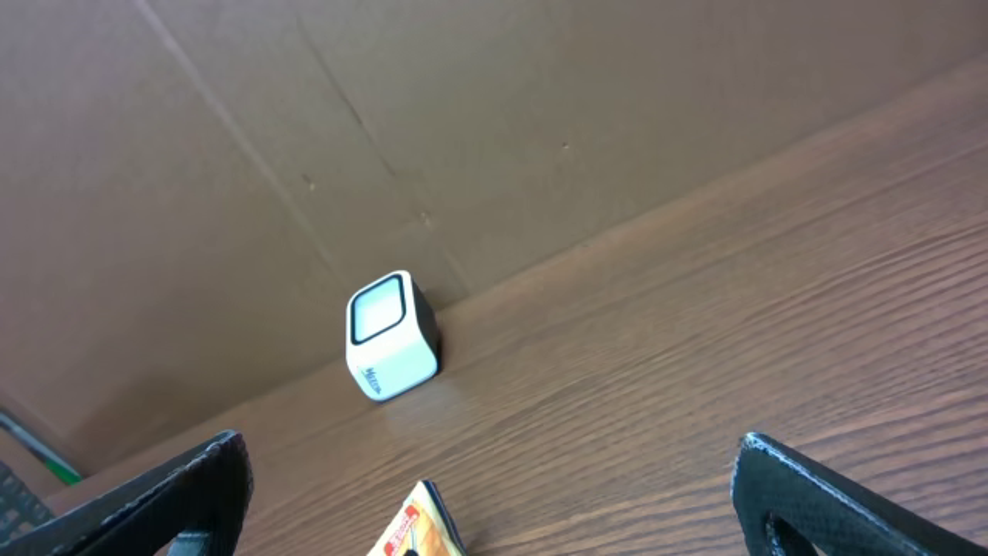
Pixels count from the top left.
### For alignment with the snack packet located at 420,533, how should the TCP move sideways and vertically in the tool frame? Roughly is fine.
Just 0.04 m to the left and 0.17 m down.

### how far ahead along the gripper direction is the snack packet located at 420,533
Roughly is fine.
I'd say 0.12 m.

